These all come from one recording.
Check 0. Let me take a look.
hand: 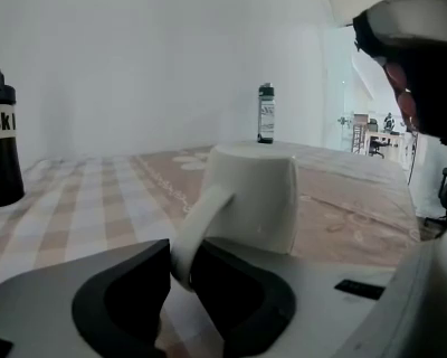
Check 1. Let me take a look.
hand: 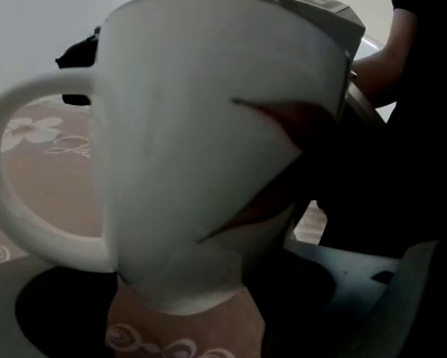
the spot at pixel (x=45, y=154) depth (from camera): 14.4 centimeters
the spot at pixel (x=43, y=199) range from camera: 10.3 centimeters
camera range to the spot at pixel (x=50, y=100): 30.2 centimeters
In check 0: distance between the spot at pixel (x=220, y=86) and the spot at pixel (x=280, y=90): 44.5 centimeters
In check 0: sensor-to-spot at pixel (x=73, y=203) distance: 18.7 centimeters
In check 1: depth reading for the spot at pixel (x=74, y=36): 29.5 centimeters
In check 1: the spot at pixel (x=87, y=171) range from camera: 15.5 centimeters
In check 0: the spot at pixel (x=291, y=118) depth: 103.0 centimeters
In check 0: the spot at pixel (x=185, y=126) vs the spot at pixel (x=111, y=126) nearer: the spot at pixel (x=111, y=126)
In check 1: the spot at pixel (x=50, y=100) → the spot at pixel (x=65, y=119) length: 23.3 centimeters
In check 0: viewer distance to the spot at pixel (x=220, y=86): 63.1 centimeters
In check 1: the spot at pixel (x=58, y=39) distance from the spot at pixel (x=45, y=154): 47.9 centimeters
